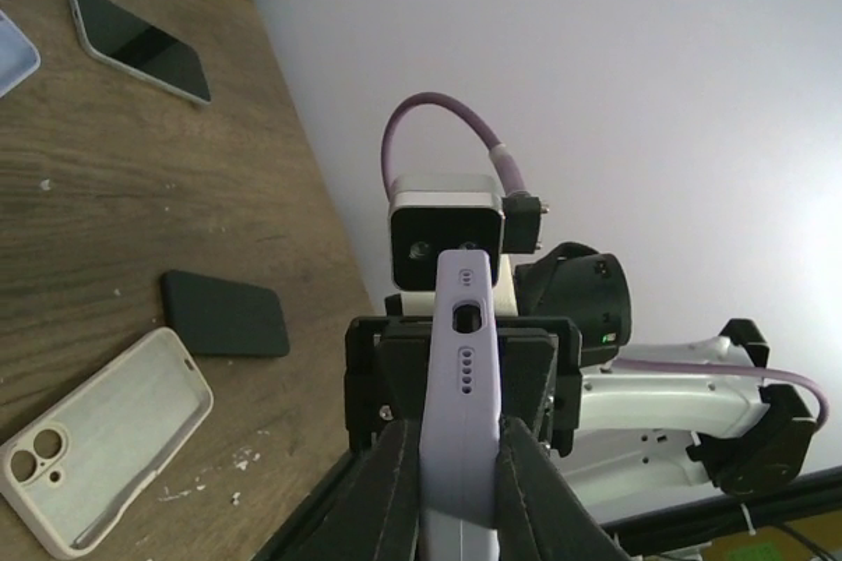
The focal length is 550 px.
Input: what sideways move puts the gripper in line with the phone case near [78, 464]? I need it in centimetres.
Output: 22.0 centimetres left.
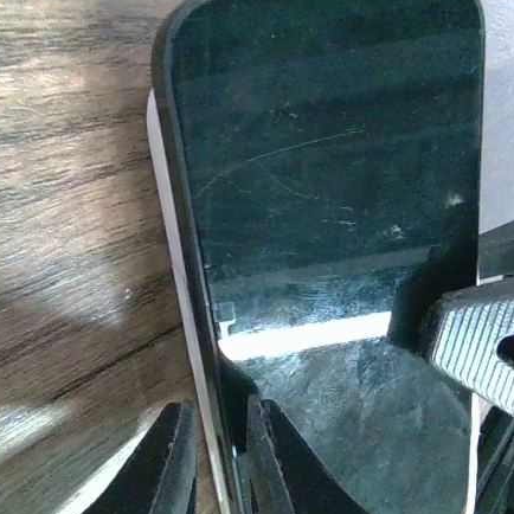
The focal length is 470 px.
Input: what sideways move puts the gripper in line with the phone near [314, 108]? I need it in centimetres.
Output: 1.7 centimetres right.
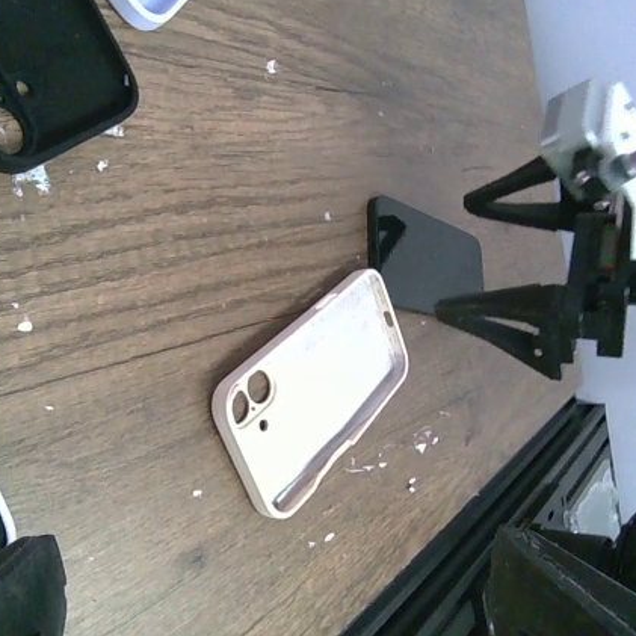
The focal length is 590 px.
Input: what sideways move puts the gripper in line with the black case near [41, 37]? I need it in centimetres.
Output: 8.6 centimetres left.
